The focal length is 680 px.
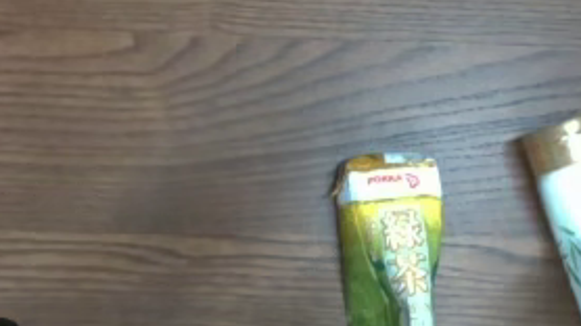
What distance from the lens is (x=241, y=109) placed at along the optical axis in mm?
420

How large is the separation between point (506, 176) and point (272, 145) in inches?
5.72

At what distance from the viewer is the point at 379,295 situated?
37.1 cm

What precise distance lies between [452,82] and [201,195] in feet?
0.552

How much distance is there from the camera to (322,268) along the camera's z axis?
0.410 metres

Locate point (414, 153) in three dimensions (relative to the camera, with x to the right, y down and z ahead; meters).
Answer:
(0.077, -0.006, 0.413)

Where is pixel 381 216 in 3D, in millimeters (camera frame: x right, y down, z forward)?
(50, 29, 367)

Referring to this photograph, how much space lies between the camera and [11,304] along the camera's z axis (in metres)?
0.418

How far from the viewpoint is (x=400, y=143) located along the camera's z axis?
0.414 m

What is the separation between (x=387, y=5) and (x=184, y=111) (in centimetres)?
14.2

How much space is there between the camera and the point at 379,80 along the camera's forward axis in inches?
16.44

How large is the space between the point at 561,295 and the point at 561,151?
9.3cm

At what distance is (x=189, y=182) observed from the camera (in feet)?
1.372

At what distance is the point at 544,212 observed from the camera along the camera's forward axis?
0.406 meters

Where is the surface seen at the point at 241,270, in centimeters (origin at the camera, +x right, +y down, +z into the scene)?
(-2.8, 6.3, 41.2)

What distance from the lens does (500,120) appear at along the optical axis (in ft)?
1.351

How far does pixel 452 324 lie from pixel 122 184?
8.42 inches

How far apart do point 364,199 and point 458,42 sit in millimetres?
125
